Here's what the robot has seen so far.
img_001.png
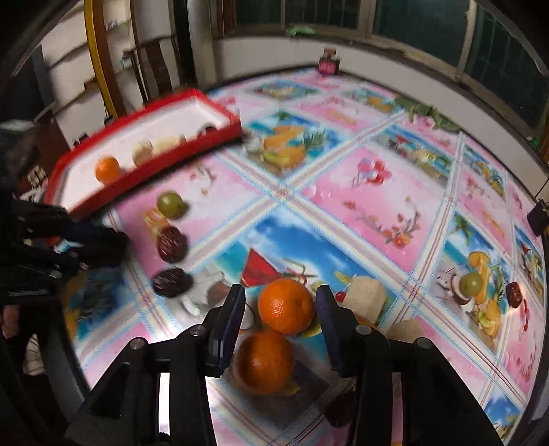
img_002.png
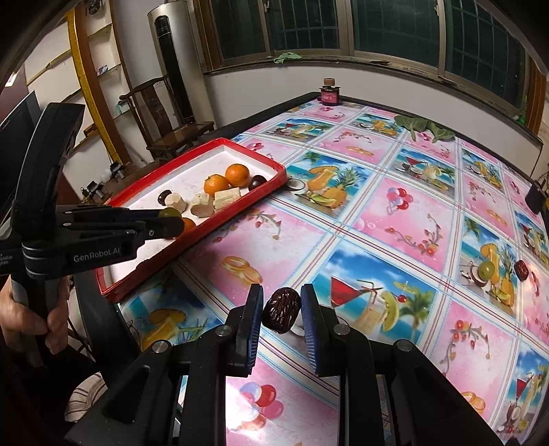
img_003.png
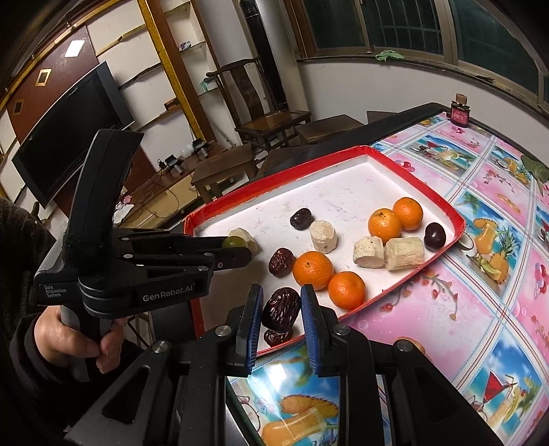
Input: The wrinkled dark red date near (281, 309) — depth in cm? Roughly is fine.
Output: 11 cm.
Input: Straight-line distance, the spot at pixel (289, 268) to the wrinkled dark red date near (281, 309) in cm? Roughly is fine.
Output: 10 cm.
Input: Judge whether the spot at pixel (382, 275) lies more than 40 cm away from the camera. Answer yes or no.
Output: No.
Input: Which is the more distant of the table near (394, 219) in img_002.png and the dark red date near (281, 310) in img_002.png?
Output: The table.
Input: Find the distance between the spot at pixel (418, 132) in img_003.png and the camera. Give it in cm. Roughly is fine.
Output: 36 cm.
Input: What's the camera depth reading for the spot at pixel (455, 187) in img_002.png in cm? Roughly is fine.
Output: 27 cm.
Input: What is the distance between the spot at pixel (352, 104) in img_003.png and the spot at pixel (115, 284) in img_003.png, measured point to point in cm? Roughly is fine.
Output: 187 cm.
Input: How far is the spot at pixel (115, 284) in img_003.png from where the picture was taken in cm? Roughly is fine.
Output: 8 cm.
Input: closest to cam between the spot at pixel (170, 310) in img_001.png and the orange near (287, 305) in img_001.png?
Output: The orange near (287, 305) in img_001.png.
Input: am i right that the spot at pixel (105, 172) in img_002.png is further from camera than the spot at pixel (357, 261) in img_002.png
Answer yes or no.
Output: Yes.
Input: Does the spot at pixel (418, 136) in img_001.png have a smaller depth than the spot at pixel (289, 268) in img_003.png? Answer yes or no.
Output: No.
